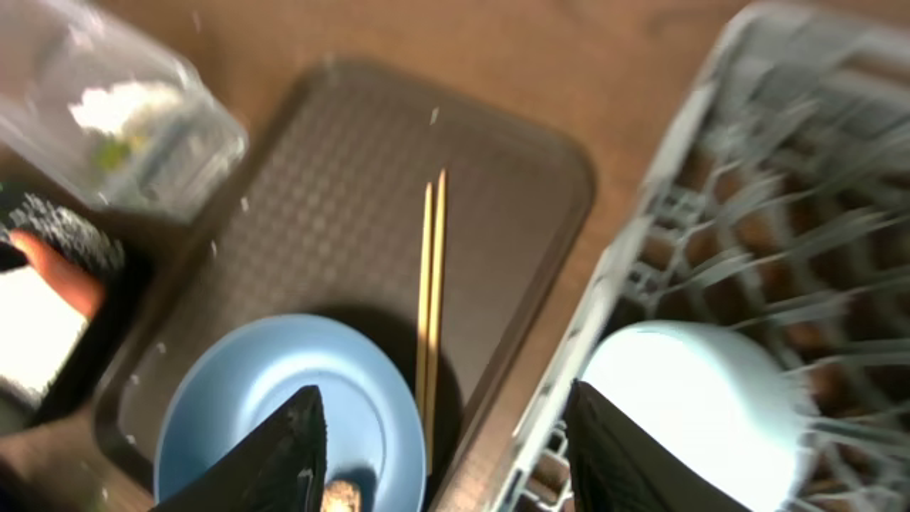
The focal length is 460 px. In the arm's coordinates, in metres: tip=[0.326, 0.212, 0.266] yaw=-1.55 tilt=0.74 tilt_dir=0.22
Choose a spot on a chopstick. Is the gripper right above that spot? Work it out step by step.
Chopstick: at (431, 260)
Where the gripper would land: (514, 403)
Error right in the picture ~ -0.066 m
Error up in the picture ~ 0.112 m
Picture right, in the arm's axes = (cos(yaw), sin(yaw)) = (cos(-1.55), sin(-1.55)) = (0.021, -1.000)
Picture up, in the arm's axes = (-sin(yaw), cos(yaw)) = (1.000, 0.021)
Move = error right * picture right + error up * picture up = -0.066 * (0.021, -1.000) + 0.112 * (1.000, 0.021) = (0.111, 0.068) m
Goal = tip + move = (0.326, 0.212) + (0.111, 0.068) = (0.437, 0.280) m
Distance to move = sqrt(0.111**2 + 0.068**2) = 0.130 m
Lined up (within 0.02 m)? 0.130 >= 0.02, so no
